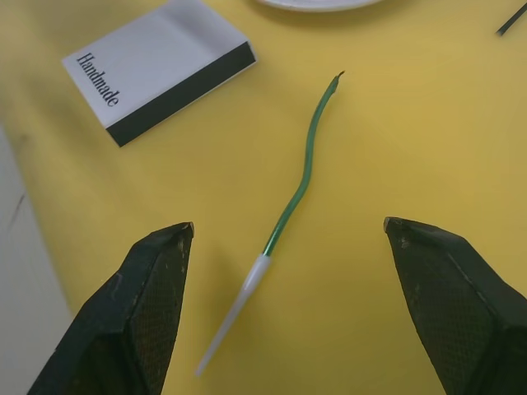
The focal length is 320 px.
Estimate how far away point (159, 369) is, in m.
0.071
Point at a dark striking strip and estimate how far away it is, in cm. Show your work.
Location: (233, 62)
Endpoints: (113, 138), (251, 51)
Apparent span = sqrt((251 - 113)^2 + (138 - 51)^2) = 163 px
Real span ≈ 8.1 cm
Depth = focal length * real span / apparent span = 320 * 8.1 / 163 = 15.9 cm
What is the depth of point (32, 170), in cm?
15.7
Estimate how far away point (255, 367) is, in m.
0.100
